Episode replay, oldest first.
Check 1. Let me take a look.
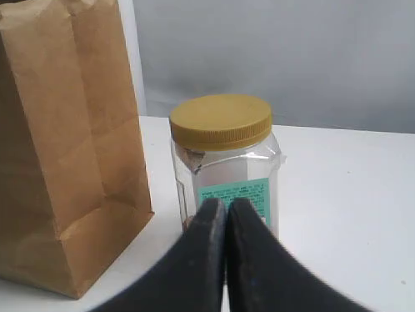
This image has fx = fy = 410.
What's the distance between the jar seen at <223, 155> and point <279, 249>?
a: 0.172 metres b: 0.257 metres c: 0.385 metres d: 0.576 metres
b
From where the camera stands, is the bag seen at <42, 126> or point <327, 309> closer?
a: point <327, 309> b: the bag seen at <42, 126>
a
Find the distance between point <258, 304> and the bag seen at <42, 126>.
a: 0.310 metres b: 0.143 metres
a
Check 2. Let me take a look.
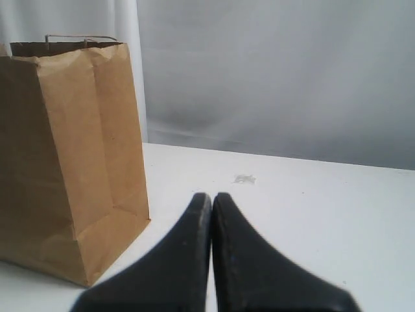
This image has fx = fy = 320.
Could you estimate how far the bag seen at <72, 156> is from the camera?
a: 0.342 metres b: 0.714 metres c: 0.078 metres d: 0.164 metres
a
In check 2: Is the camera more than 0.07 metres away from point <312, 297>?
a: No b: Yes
a
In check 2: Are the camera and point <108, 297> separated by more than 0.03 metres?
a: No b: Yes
b
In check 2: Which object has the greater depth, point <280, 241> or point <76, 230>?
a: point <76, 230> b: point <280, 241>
b
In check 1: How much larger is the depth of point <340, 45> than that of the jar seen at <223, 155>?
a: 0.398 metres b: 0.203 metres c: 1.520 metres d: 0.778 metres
a
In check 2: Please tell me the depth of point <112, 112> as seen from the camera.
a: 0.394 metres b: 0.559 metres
a
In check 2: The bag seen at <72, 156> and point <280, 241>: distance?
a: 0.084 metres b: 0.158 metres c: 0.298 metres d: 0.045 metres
c
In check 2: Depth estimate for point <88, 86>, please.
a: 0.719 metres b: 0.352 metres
b
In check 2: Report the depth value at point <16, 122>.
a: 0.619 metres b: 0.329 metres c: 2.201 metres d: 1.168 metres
b
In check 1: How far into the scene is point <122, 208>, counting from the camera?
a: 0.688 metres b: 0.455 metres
b
